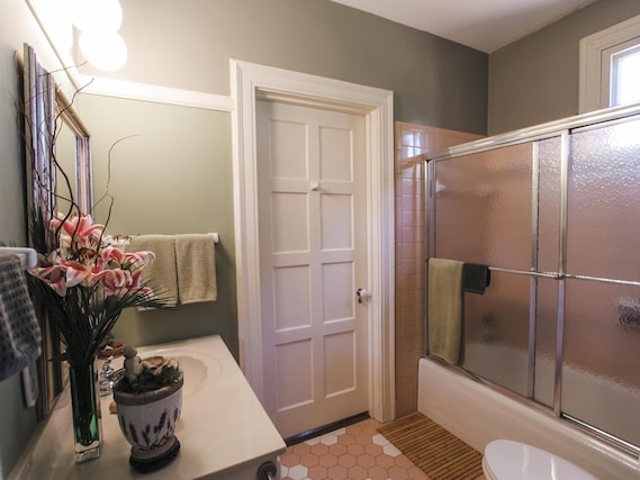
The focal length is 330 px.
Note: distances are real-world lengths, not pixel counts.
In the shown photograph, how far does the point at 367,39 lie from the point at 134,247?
171 centimetres

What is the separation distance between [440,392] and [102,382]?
1807mm

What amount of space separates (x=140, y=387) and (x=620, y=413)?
1979 mm

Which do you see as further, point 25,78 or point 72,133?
point 72,133

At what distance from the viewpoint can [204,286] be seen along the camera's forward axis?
59.1 inches

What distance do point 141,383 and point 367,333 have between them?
157 centimetres

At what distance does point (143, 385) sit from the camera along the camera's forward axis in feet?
2.42

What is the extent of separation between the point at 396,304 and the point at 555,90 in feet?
5.58

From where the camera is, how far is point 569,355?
5.29 ft

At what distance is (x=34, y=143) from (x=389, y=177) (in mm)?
1649

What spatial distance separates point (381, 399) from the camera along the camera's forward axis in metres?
2.06

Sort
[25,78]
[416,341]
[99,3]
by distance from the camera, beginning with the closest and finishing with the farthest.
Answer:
[25,78] < [99,3] < [416,341]

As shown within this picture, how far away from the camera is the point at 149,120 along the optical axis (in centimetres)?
147

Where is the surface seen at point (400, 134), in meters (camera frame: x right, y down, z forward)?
(0.51, -0.67, 2.06)

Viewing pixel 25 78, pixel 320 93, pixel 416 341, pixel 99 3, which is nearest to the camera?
pixel 25 78

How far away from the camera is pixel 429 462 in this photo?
5.69 ft

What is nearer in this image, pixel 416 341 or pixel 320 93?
pixel 320 93

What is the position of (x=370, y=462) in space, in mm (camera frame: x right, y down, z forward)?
(272, 1187, 1736)

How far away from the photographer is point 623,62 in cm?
179

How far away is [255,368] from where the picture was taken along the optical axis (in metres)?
1.69

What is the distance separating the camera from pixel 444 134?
2.23 meters

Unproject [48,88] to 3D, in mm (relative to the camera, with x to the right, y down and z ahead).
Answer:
(-741, -416, 905)

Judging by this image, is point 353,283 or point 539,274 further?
point 353,283
